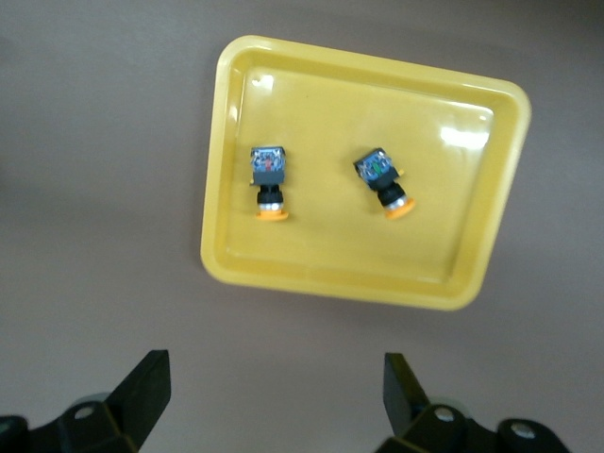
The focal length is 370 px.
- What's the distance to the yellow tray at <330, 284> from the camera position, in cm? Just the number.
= 43.9
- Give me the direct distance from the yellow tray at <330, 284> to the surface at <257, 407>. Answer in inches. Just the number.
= 8.4
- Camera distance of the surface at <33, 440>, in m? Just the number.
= 0.101
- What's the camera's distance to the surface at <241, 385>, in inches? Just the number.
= 19.3
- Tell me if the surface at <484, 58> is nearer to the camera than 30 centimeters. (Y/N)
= N
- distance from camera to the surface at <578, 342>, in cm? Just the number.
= 49.5
